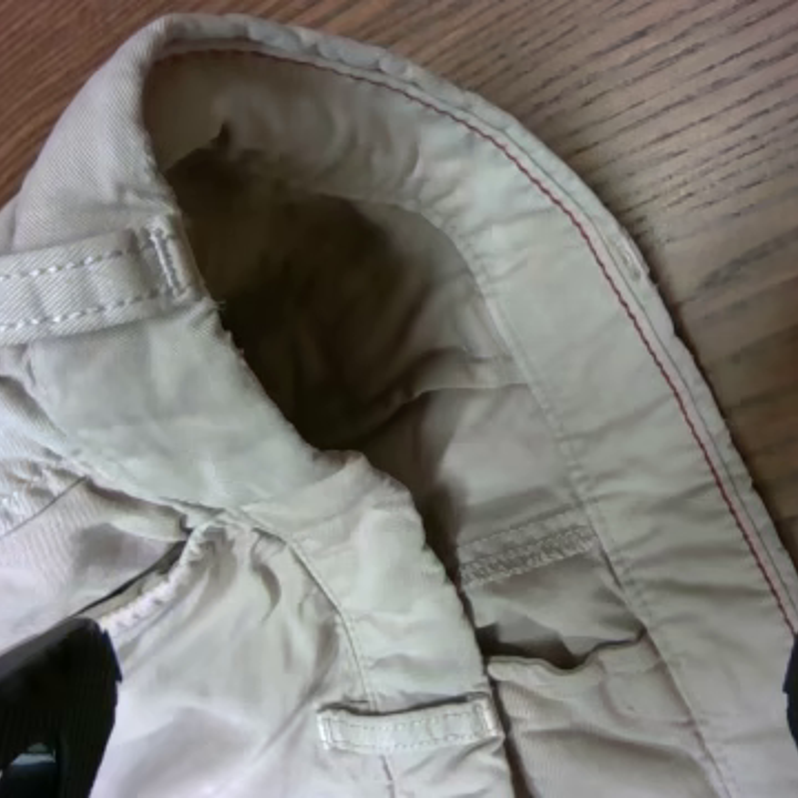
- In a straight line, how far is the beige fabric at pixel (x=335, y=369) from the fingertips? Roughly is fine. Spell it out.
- eleven centimetres
